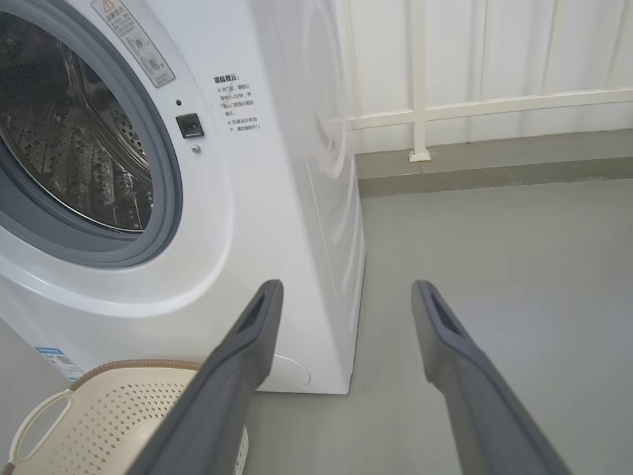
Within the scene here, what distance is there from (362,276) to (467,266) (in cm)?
24.2

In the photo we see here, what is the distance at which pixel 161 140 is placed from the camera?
13.37 inches

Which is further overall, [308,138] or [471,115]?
[471,115]

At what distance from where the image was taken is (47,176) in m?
0.536

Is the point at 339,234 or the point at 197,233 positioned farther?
the point at 339,234

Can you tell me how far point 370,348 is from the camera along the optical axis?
611 millimetres

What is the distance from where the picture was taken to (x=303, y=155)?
34.5 cm

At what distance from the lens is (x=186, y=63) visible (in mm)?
275

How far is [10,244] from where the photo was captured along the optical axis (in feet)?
1.590

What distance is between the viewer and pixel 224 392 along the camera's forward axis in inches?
2.60

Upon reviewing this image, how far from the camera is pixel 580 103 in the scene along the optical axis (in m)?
0.927

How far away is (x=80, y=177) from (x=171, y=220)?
1.034ft

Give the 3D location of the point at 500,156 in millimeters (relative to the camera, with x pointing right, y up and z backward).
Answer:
(593, 261, -999)

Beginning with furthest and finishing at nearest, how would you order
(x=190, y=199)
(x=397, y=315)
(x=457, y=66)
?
1. (x=457, y=66)
2. (x=397, y=315)
3. (x=190, y=199)

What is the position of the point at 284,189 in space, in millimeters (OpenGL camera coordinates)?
(-31, 48, -327)

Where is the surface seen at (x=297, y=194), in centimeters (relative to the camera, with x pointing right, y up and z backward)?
(-1.9, 4.3, -33.2)

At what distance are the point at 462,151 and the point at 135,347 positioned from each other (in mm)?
1091

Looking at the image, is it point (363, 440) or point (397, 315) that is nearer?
point (363, 440)

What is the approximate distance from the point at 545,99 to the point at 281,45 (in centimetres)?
101.7

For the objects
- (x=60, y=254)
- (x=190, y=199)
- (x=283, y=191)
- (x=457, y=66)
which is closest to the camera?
(x=283, y=191)

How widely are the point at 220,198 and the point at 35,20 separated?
0.228m

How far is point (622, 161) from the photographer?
0.856 meters

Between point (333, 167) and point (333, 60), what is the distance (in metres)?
0.165
